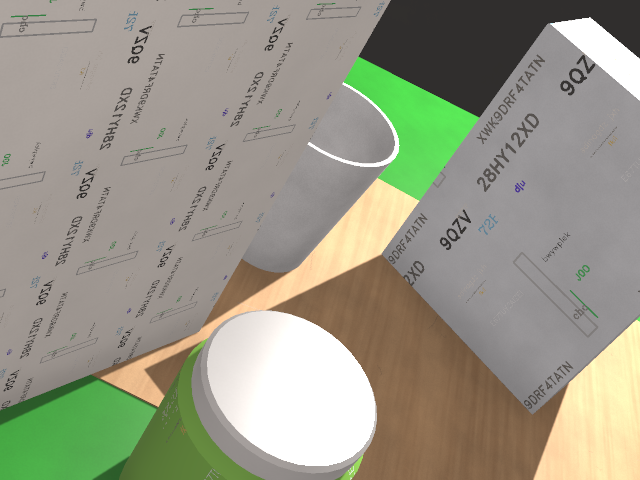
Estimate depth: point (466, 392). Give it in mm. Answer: 585
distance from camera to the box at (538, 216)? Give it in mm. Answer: 557
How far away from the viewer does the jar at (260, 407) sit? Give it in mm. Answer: 348
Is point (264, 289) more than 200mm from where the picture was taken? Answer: Yes
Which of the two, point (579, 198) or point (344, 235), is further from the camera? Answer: point (344, 235)
